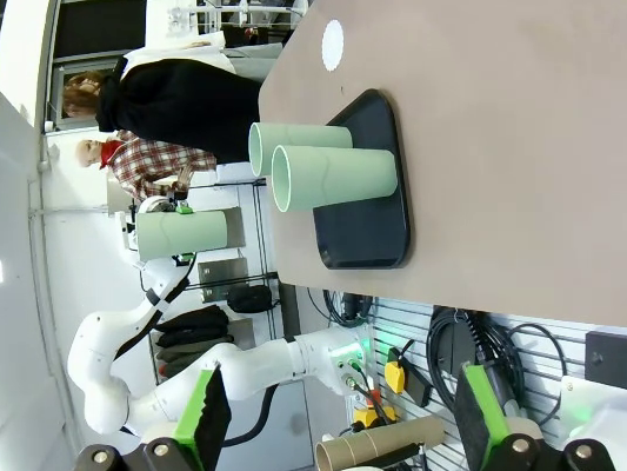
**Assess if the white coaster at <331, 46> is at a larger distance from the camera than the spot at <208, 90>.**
No

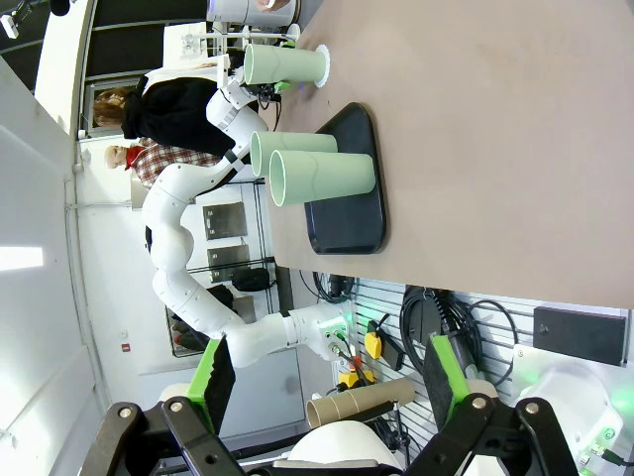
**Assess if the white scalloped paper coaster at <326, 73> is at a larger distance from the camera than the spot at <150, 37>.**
No

